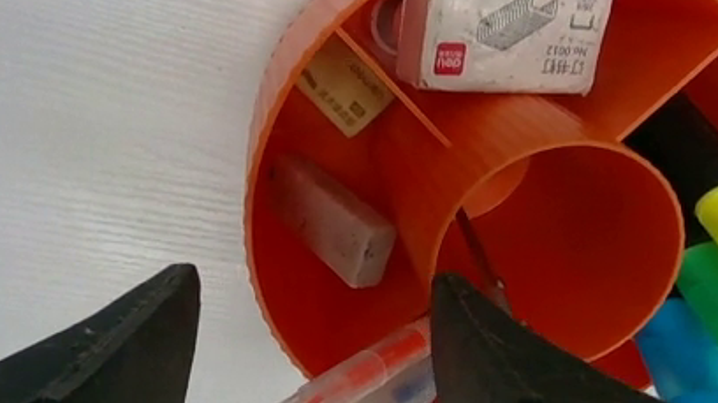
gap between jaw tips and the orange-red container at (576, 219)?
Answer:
9.9cm
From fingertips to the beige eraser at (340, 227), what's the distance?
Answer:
5.9cm
